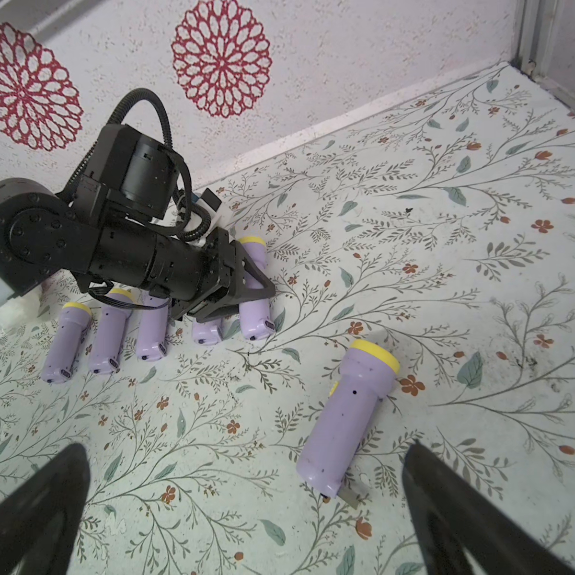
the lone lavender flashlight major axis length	12.1 centimetres
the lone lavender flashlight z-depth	26.4 centimetres
